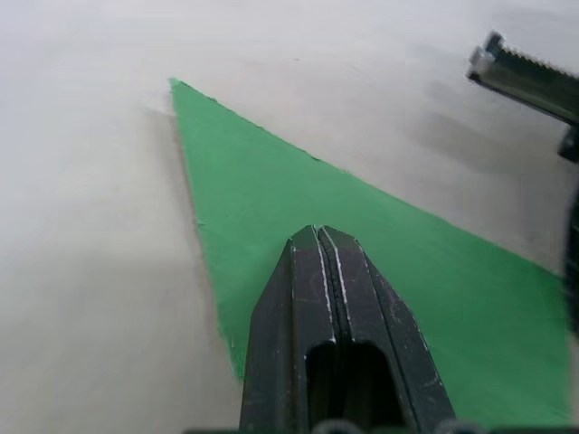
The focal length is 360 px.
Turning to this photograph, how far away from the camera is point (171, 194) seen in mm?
105

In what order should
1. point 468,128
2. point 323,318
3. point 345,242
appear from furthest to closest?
point 468,128 > point 345,242 > point 323,318

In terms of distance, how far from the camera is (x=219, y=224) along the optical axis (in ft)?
0.32

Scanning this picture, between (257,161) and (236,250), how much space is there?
32mm

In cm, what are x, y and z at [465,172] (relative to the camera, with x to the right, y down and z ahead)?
(6.1, -1.5, 12.4)

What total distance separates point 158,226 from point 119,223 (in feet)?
0.04

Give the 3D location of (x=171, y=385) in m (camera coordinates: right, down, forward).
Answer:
(-0.026, 0.037, 0.077)

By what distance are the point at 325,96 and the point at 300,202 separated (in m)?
0.05

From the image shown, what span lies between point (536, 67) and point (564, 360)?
0.09 meters

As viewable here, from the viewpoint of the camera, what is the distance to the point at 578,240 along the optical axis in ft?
0.35

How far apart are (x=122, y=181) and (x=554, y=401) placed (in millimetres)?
127

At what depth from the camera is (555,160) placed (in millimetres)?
129

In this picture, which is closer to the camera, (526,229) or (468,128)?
(526,229)

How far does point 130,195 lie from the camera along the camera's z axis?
10.4 cm

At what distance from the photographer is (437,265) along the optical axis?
0.326ft

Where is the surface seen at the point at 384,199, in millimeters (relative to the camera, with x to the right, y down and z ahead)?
(29, -5, 110)

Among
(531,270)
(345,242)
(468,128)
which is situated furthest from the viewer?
(468,128)

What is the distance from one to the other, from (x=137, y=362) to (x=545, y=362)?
99 millimetres

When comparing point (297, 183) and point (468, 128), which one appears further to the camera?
point (468, 128)

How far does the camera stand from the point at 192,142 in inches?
4.52

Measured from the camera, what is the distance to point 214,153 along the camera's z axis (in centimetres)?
11.3

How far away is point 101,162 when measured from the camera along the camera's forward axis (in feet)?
0.36

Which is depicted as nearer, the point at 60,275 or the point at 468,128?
the point at 60,275
